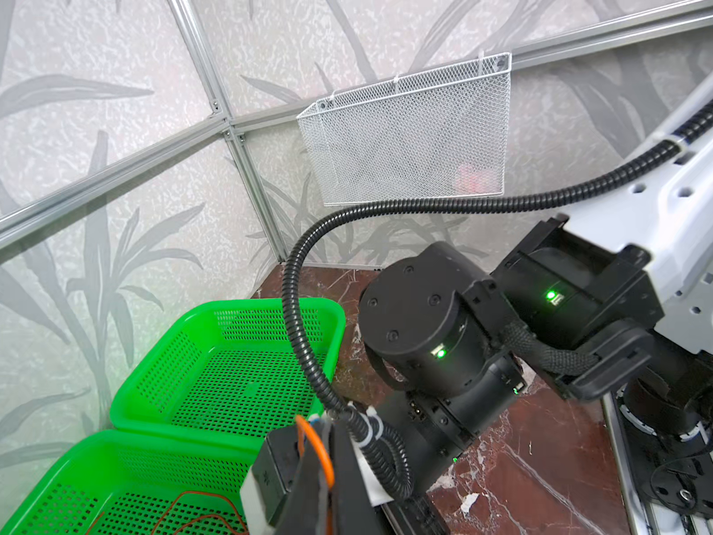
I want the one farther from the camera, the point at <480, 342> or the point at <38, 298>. point at <38, 298>
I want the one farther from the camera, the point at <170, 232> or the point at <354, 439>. point at <170, 232>
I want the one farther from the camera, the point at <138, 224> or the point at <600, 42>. point at <138, 224>
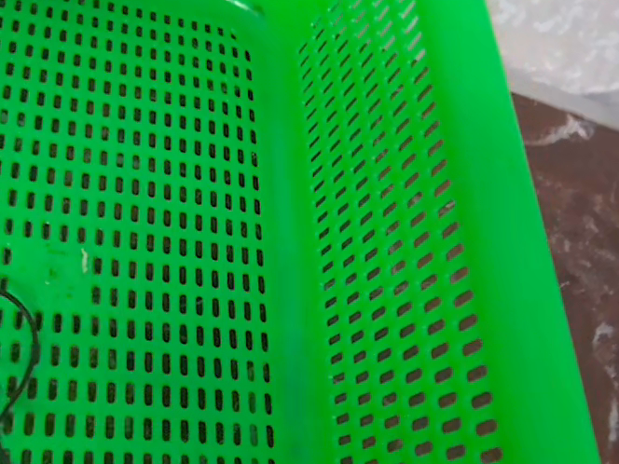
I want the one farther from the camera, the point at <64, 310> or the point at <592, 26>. point at <592, 26>
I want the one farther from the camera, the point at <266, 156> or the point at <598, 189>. point at <598, 189>
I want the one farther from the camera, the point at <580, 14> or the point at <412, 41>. point at <580, 14>
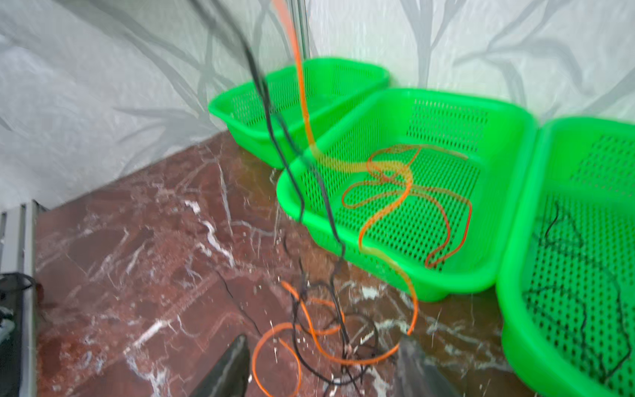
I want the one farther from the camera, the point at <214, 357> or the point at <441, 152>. point at <441, 152>
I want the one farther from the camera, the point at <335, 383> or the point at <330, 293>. point at <330, 293>
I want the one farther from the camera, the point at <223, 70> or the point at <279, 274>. point at <223, 70>
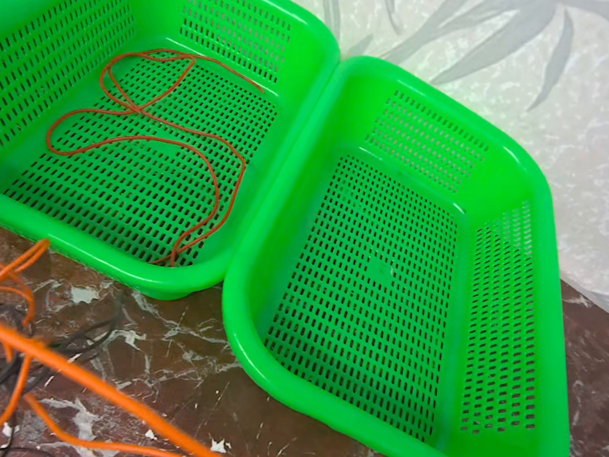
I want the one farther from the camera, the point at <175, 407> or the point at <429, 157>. point at <429, 157>
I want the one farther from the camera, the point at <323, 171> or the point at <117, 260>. point at <323, 171>
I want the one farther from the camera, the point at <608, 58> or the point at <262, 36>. point at <262, 36>
